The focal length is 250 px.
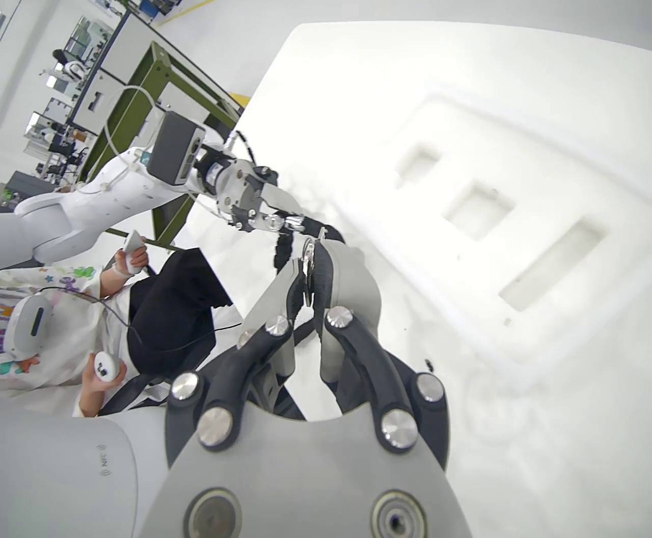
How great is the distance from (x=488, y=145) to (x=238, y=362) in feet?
1.030

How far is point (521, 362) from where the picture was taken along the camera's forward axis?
0.198 m

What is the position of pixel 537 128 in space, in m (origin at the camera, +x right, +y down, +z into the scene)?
(0.223, -0.135, 0.223)

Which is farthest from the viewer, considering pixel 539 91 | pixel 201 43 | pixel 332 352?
pixel 201 43

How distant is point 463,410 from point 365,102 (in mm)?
461

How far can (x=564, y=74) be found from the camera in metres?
0.239

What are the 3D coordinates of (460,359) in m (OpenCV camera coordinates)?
(0.157, 0.105, 0.257)

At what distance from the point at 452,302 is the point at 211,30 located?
4.550 meters

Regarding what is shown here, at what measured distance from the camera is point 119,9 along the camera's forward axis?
3.250 m

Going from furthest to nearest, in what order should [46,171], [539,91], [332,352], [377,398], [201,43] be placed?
[46,171] → [201,43] → [539,91] → [332,352] → [377,398]

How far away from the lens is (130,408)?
62.8 centimetres

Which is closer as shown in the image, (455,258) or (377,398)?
(377,398)

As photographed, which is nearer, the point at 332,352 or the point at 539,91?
the point at 332,352

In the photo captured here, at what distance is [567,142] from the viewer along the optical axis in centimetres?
20.6

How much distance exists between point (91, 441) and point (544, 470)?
1.624ft

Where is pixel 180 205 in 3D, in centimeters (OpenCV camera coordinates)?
(-63.2, -27.0, 113.3)

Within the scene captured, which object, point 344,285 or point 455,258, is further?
point 455,258

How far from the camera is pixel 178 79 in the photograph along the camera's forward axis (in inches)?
30.66

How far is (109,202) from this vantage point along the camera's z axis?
0.376 meters

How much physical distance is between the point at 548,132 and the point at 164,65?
0.980 meters

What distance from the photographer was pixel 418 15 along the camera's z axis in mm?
1172

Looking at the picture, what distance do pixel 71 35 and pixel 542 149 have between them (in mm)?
5870

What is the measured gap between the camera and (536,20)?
2.671 ft
